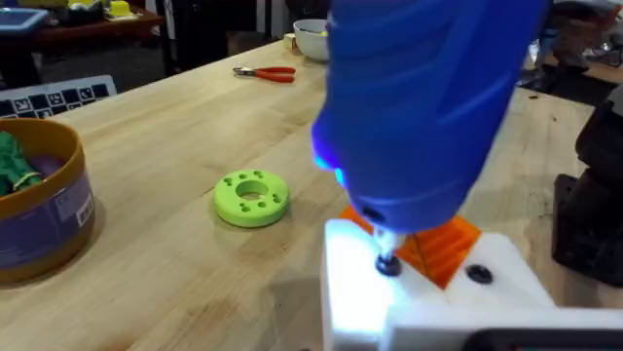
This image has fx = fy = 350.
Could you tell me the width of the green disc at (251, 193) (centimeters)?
Roughly 8.5 centimeters.
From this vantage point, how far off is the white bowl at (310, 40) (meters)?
Estimated at 0.830 meters.
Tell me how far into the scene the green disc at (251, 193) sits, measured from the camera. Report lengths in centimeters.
Roughly 43.7 centimeters.
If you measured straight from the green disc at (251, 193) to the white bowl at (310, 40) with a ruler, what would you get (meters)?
Around 0.526 meters, point to point.
